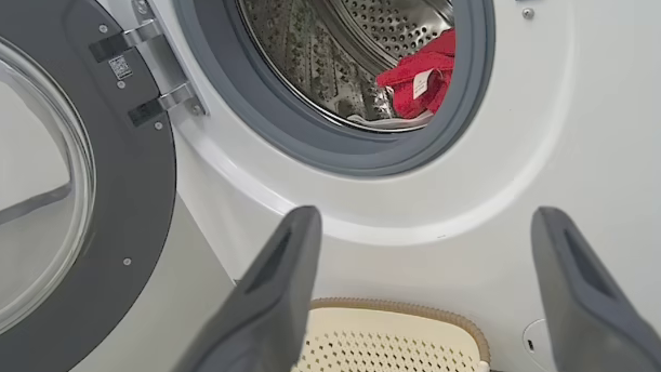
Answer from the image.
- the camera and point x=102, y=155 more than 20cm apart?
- Yes.
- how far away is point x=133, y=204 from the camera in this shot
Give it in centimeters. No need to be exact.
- 56cm.
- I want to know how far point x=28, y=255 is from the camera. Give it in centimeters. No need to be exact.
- 51cm.
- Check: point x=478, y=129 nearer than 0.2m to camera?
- No.
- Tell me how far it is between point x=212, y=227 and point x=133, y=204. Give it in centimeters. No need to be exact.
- 15cm.
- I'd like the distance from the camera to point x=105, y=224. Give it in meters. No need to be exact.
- 0.54m.
